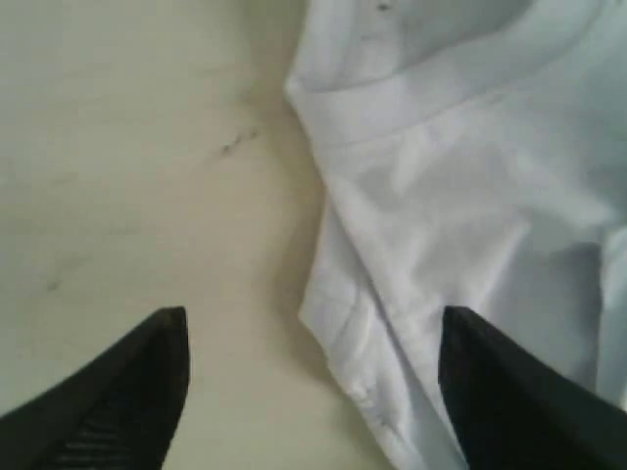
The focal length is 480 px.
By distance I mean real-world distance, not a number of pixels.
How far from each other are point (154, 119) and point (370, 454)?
0.475ft

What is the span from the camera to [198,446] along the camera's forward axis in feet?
0.585

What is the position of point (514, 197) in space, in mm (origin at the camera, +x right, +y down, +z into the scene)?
(72, -6, 171)

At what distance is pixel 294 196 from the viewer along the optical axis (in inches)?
6.57

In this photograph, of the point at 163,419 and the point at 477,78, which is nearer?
the point at 163,419

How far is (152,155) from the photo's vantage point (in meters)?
0.162

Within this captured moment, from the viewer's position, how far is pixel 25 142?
15.9 cm

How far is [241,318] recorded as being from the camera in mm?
172

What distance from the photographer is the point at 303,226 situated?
0.169 meters

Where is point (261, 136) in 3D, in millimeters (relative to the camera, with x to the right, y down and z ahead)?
(-17, -26, 163)

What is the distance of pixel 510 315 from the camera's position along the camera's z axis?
7.01 inches

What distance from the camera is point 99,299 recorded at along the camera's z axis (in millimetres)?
168

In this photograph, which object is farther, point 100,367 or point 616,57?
point 616,57

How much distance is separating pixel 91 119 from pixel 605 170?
0.177 m

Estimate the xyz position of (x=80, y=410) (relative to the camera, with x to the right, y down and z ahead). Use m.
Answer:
(-0.035, 0.030, 0.073)

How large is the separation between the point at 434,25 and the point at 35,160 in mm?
139

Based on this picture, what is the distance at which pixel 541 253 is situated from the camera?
0.574 ft

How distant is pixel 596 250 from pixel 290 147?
11.6 centimetres

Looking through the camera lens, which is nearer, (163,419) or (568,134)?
(163,419)

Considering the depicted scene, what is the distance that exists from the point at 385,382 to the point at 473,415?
0.260ft

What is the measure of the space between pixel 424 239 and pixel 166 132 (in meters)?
0.096
